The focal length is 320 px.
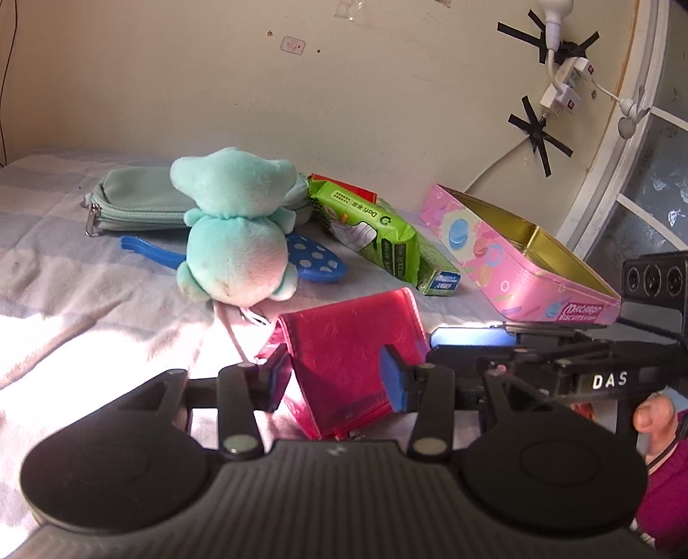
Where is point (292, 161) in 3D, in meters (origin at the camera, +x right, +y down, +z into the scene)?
(-0.067, -0.183, 0.483)

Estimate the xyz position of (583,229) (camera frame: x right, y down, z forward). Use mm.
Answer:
(652, -123, 648)

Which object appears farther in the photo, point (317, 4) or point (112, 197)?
point (317, 4)

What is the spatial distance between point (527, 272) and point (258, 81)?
1.429 feet

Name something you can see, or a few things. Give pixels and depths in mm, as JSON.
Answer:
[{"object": "bed", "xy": [65, 275], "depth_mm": 175}, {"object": "green snack packet", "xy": [370, 232], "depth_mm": 278}, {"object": "blue dotted spoon", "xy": [318, 258], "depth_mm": 275}, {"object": "grey-green zip pouch", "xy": [138, 202], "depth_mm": 241}, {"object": "pink biscuit tin", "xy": [516, 258], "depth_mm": 322}, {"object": "pink wallet", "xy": [357, 361], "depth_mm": 159}]

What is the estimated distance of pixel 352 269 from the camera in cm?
31.3

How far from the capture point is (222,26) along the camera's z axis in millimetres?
331

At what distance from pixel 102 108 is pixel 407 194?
545mm

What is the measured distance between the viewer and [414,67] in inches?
16.49

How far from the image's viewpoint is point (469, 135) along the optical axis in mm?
505

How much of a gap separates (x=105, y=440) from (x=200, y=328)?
145 millimetres

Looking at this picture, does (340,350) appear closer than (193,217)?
Yes

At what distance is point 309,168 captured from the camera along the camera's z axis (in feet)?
1.623

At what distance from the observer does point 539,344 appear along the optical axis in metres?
0.181

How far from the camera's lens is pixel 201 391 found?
0.090 metres

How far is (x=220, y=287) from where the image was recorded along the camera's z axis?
0.637ft

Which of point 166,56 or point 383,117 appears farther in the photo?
point 383,117

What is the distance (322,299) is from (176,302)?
114 millimetres
